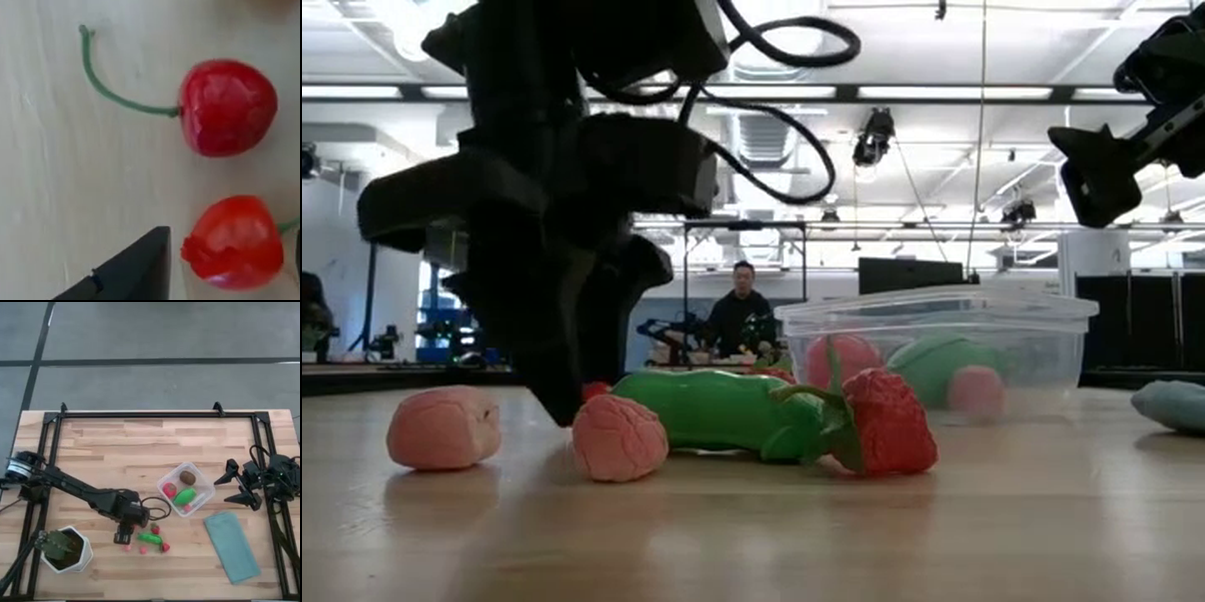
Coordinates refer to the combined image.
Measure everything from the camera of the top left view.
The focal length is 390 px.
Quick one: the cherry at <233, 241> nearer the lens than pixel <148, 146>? Yes.
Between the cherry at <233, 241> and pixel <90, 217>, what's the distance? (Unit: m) 0.045 meters.
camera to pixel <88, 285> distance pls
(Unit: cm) 7.1 centimeters.
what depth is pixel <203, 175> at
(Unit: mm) 112 millimeters.
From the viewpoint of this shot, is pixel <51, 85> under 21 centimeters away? Yes.
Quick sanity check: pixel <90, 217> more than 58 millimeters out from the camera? Yes.
